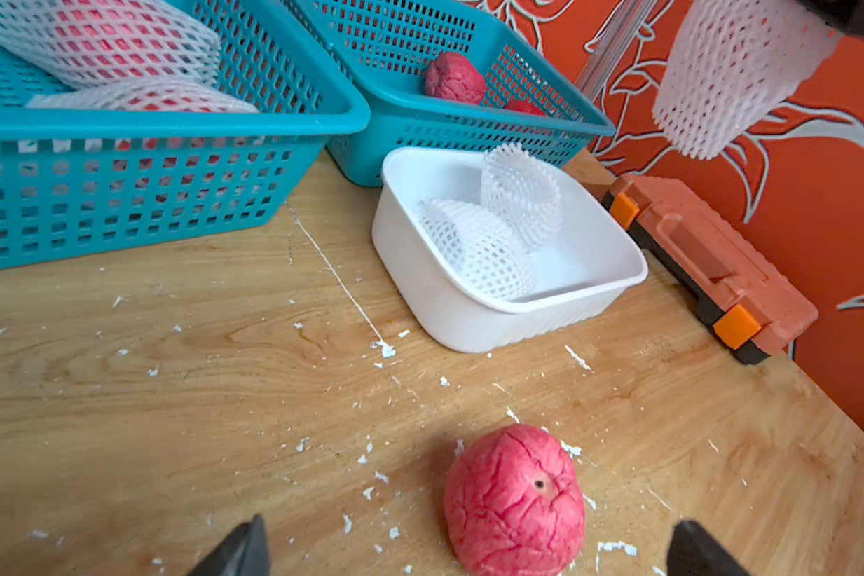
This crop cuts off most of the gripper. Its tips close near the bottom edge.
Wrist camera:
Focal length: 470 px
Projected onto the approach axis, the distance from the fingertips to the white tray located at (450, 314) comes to 0.21 metres.
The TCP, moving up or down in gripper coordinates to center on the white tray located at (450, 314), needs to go 0.07 metres down.
